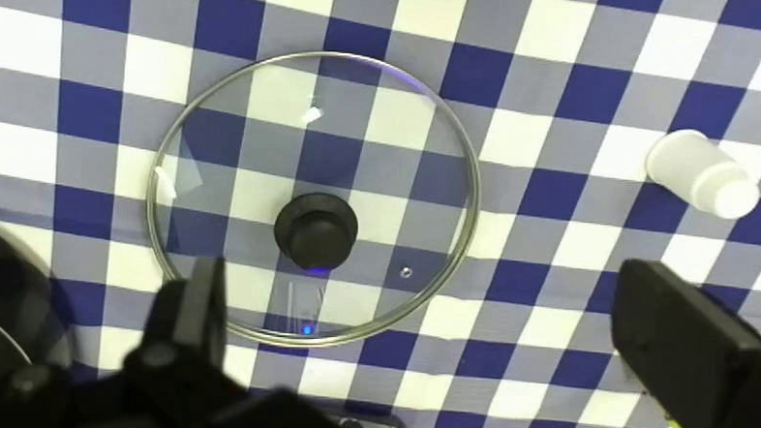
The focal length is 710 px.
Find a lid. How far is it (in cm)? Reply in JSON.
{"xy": [314, 199], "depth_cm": 49.5}
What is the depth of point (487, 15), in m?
0.471
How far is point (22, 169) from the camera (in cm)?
51.7
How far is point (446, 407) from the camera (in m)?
0.632
